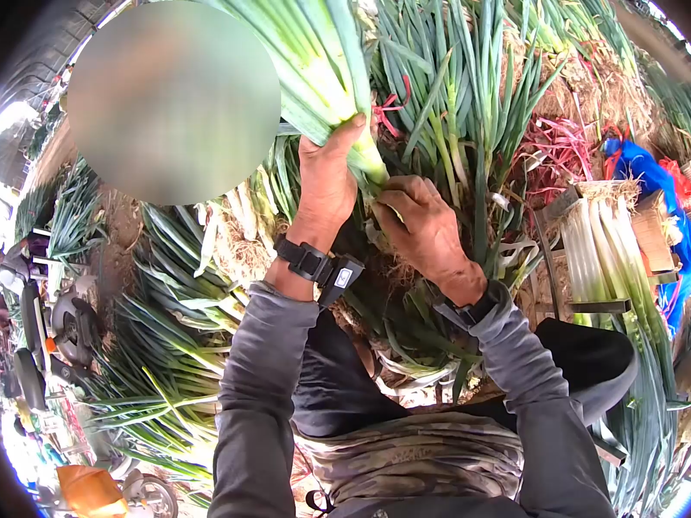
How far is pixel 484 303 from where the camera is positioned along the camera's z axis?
0.957 ft

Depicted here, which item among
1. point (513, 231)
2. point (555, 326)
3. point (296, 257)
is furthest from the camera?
point (513, 231)

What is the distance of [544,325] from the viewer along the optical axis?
2.028 feet

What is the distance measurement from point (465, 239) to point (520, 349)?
18.60 inches

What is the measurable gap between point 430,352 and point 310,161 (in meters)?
0.635

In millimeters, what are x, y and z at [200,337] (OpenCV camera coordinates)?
(-540, 284, 849)

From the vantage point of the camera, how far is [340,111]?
0.265 m

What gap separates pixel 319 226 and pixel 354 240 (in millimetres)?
491

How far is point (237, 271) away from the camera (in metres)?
0.669

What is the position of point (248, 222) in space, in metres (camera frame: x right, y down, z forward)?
(-0.240, -0.091, 0.622)

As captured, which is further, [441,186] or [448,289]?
[441,186]

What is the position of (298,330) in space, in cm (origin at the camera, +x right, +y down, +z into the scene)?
(-5.8, 8.7, 31.5)

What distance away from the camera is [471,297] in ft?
0.983

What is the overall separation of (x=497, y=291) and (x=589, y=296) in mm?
382

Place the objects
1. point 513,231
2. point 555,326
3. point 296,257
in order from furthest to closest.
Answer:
point 513,231, point 555,326, point 296,257

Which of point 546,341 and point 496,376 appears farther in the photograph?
point 546,341

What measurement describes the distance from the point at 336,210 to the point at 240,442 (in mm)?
278

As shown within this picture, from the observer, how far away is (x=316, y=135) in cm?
26.0

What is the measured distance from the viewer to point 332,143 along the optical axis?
0.857ft

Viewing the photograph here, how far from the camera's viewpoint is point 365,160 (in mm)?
314

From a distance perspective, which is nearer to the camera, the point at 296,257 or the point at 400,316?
the point at 296,257

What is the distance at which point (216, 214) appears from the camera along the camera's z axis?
647 mm

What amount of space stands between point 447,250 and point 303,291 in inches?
7.04
